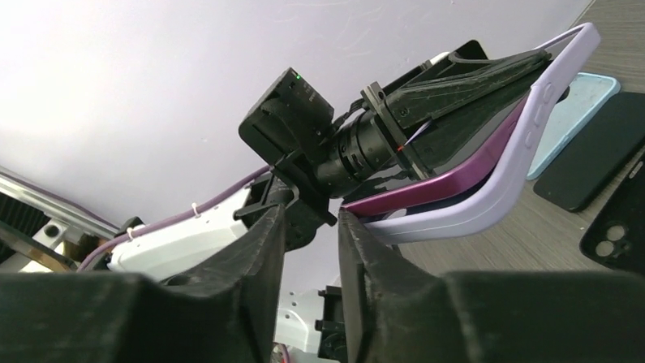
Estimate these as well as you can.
What is the separation between the fingertips and the phone at column 622, row 126, in cm? Just the number. 41.4
What is the separation between the fingertips and the lilac case at column 462, row 219, in cm? Just the number. 6.3
